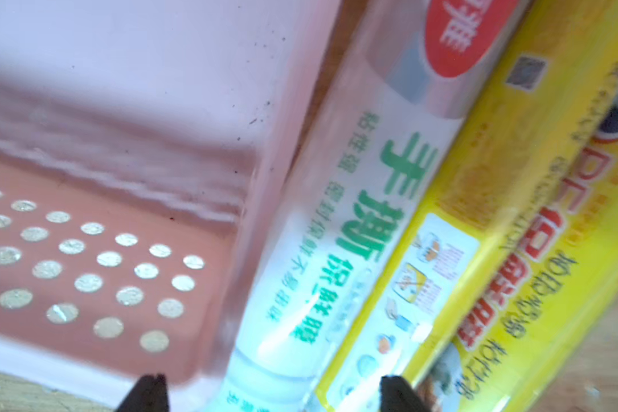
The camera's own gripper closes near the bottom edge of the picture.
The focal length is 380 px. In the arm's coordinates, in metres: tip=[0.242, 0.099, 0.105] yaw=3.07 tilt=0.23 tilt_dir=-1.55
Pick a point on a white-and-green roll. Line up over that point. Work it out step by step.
White-and-green roll: pixel (343, 251)
Going straight down, the gripper lands at: (287, 302)
Gap right in the image ~ 0.020 m
Gap up in the image ~ 0.019 m
Image right, in the arm's axes = (cos(yaw), sin(yaw)) = (cos(3.07), sin(3.07)) = (-0.997, 0.072)
Image up, in the arm's axes = (-sin(yaw), cos(yaw)) = (-0.072, -0.997)
Move = gap right * image right + gap up * image up = 0.020 * (-0.997, 0.072) + 0.019 * (-0.072, -0.997) = (-0.021, -0.018) m
New position = tip + move = (0.242, 0.099) + (-0.021, -0.018) = (0.221, 0.081) m
Length of the move = sqrt((-0.021)**2 + (-0.018)**2) = 0.028 m
Lined up already (within 0.02 m)? 0.028 >= 0.02, so no
